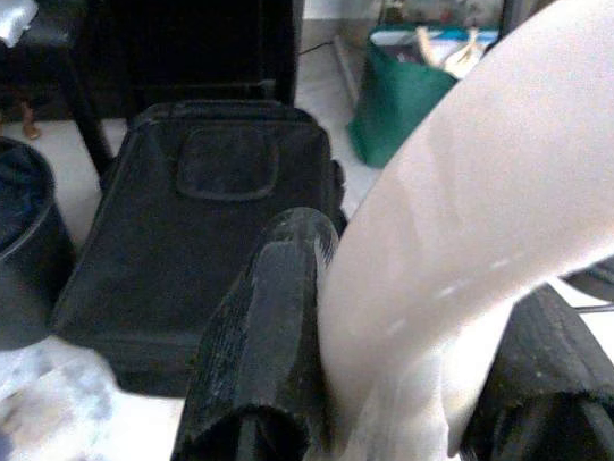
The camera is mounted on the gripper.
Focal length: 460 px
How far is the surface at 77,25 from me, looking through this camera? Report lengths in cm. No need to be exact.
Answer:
62 cm
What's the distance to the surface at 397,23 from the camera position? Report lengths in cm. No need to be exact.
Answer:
109 cm
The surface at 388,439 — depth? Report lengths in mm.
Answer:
62 mm
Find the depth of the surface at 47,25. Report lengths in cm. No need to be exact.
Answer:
59 cm
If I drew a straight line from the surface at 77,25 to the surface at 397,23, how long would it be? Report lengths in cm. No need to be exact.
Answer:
74 cm
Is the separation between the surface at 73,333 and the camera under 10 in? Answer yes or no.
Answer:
no
